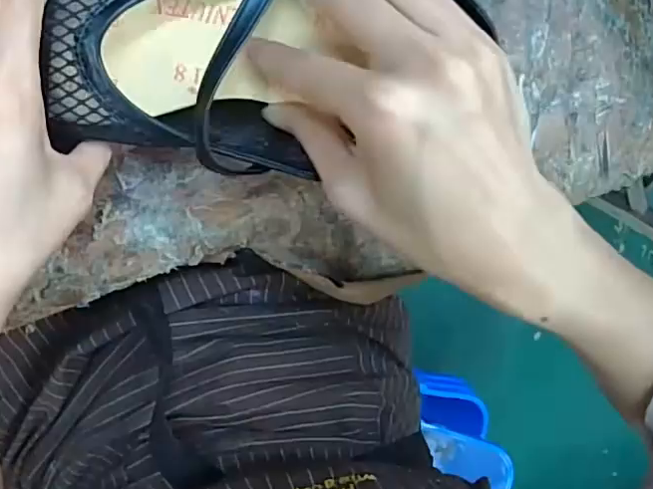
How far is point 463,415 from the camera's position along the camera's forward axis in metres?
1.225

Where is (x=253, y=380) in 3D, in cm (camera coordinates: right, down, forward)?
(-4.2, 8.2, 36.3)

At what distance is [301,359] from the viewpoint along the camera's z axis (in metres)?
0.391

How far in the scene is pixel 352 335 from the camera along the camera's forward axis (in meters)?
0.418

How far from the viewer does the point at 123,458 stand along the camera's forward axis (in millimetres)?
345

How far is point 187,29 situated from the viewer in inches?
9.83

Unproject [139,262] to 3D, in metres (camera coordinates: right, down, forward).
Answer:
(-0.097, 0.009, 0.307)

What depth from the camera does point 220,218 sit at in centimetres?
30.9

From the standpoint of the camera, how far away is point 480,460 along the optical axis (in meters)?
1.137

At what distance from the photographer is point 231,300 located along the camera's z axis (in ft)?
1.312

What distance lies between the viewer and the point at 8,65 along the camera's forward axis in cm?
18.9

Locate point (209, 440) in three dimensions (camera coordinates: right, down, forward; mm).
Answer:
(-62, 111, 332)
